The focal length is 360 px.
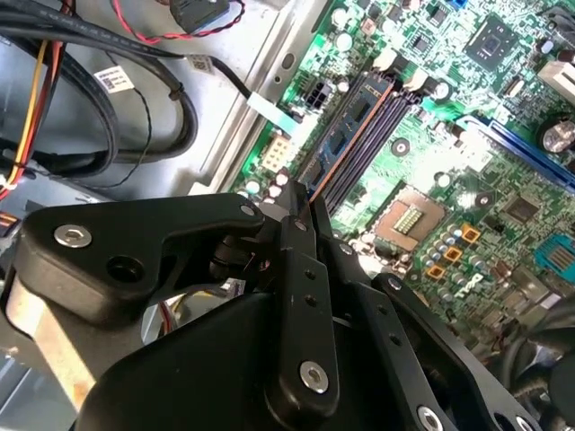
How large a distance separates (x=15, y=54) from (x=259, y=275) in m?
0.20

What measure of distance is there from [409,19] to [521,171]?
127 millimetres

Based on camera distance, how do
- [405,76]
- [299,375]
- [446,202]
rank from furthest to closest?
[446,202] > [405,76] > [299,375]

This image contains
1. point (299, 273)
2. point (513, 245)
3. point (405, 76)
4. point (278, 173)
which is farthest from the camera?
point (513, 245)

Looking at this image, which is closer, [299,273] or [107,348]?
[107,348]

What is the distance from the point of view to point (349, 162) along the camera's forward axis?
0.22 metres

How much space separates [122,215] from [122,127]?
6.46 inches

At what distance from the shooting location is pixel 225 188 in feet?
0.77

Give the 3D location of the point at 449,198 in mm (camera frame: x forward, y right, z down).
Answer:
(241, 111, -11)

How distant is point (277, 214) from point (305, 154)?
3.77 inches

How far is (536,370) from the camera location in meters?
0.22

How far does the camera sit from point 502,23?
0.626ft

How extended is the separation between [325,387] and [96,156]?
196 millimetres

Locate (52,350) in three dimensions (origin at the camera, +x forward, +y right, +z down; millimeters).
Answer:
(64, -43, 25)

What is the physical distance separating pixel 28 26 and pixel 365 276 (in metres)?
0.17

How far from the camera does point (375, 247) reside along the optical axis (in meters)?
0.26

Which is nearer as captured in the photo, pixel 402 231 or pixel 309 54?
pixel 309 54

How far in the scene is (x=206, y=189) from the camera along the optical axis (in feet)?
0.77

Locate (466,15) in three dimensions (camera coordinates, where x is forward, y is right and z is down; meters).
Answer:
(0.188, 0.096, -0.107)

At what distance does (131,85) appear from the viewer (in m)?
0.20

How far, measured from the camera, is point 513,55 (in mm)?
199

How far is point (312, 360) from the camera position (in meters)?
0.07

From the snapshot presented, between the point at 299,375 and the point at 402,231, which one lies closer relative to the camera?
the point at 299,375
